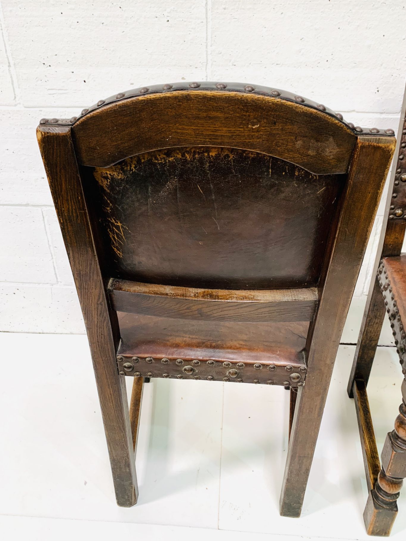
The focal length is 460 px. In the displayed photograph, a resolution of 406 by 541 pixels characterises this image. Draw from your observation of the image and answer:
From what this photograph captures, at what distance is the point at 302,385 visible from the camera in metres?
0.94

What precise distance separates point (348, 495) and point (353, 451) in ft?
0.47

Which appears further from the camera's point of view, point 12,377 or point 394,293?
point 12,377

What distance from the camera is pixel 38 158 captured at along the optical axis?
1.37 metres

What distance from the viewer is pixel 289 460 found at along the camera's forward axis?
3.54ft

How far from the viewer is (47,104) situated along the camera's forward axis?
1.27 m

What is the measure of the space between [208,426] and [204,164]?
3.40 ft

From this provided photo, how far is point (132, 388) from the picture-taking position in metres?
1.47

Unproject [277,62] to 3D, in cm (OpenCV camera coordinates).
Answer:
(19, -54, 116)

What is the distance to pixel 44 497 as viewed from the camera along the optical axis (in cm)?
126

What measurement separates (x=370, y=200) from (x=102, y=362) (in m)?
0.60

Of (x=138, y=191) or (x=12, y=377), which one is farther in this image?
(x=12, y=377)

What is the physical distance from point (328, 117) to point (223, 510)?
1062mm

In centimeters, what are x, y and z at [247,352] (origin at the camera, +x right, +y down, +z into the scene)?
(9, 17, 93)

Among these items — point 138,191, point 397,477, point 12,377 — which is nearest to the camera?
point 138,191

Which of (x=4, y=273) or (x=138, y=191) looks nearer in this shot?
(x=138, y=191)

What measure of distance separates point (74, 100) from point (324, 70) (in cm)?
68

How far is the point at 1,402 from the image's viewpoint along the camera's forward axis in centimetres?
153

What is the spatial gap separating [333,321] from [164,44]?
813 millimetres

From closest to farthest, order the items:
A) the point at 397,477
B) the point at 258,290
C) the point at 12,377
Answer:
the point at 258,290
the point at 397,477
the point at 12,377

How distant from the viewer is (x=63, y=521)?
1.21 metres

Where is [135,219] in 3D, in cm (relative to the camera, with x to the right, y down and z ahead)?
(-10, -8, 71)

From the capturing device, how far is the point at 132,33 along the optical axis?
1.14 m
